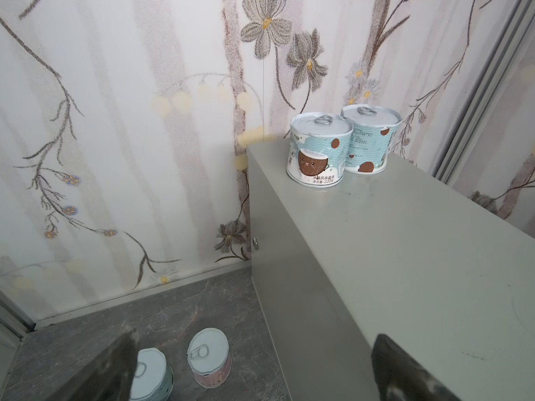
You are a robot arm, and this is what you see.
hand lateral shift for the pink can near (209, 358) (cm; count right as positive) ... -7
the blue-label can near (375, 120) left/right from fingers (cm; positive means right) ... 16
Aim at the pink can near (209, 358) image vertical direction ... down
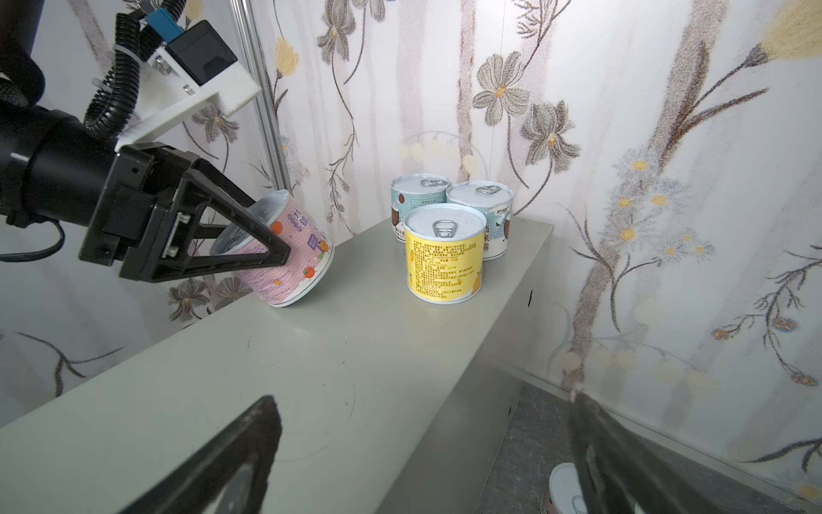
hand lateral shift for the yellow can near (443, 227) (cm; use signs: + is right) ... 2
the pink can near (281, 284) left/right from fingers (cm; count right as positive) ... -11
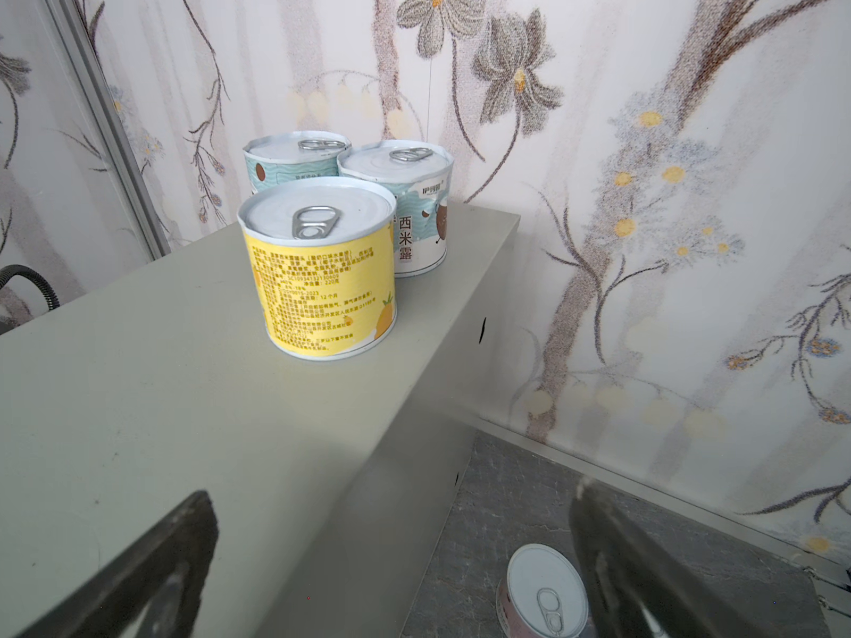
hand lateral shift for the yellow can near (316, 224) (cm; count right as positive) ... -3
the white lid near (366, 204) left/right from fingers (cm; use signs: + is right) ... -1
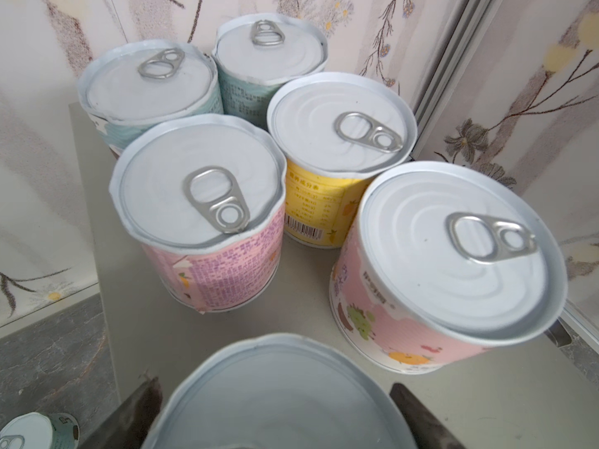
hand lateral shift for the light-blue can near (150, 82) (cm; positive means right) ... -7
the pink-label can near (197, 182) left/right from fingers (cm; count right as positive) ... -3
